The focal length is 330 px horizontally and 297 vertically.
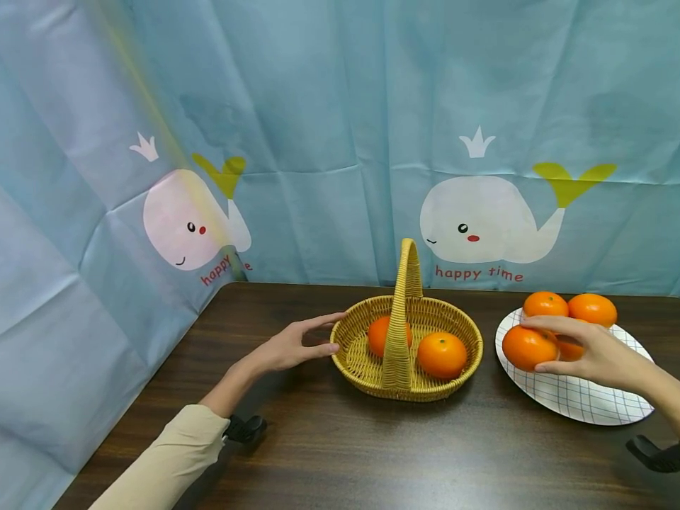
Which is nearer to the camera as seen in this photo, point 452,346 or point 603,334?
point 603,334

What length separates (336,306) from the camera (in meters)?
0.741

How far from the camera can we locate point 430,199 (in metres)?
0.568

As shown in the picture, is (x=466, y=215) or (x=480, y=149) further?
(x=466, y=215)

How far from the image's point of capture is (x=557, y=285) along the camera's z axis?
2.059ft

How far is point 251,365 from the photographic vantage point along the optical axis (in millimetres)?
462

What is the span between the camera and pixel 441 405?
0.489 meters

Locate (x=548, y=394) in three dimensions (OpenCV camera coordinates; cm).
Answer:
(32.2, 24.1, 46.8)

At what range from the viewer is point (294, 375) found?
1.912 feet

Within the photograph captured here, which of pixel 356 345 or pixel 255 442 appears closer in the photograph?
pixel 255 442

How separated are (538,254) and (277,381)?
539 mm

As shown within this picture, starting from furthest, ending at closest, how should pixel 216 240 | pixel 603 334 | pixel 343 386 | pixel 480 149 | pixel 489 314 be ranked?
1. pixel 216 240
2. pixel 489 314
3. pixel 343 386
4. pixel 480 149
5. pixel 603 334

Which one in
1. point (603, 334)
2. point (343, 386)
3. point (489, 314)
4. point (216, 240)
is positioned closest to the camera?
point (603, 334)

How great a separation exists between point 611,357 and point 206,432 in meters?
0.484

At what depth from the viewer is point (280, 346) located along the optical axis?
0.495 metres

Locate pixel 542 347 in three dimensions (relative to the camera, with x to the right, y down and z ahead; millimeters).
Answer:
(282, 145, 425)

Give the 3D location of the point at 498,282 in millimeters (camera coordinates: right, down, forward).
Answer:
(338, 65, 665)

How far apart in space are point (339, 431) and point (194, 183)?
558mm

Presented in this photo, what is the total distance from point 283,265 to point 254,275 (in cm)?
9.2

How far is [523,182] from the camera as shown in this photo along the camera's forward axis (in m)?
0.498

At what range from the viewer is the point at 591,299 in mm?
534

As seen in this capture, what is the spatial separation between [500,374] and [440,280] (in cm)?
24.3

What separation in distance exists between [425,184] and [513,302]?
0.341 m
